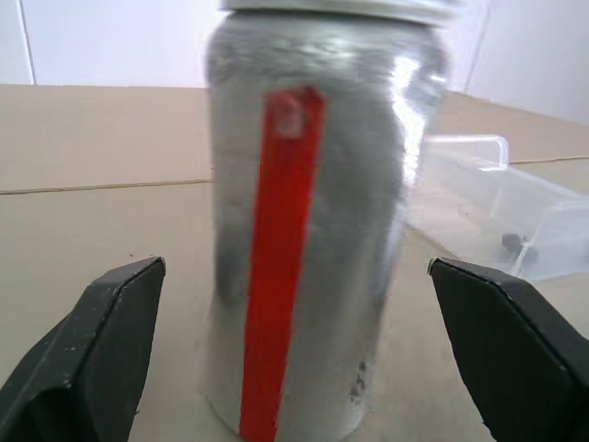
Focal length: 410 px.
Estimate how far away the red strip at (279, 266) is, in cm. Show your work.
Physical size ≈ 1.1 cm
Edge pixels: (251, 264), (301, 269)
Size in pixels = √((301 - 251)² + (269 - 264)²) = 50 px
Depth = focal length · physical size / size in pixels = 410 · 1.1 / 50 = 9.0 cm
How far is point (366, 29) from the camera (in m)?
0.067
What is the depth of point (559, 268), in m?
0.203
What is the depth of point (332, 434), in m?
0.110
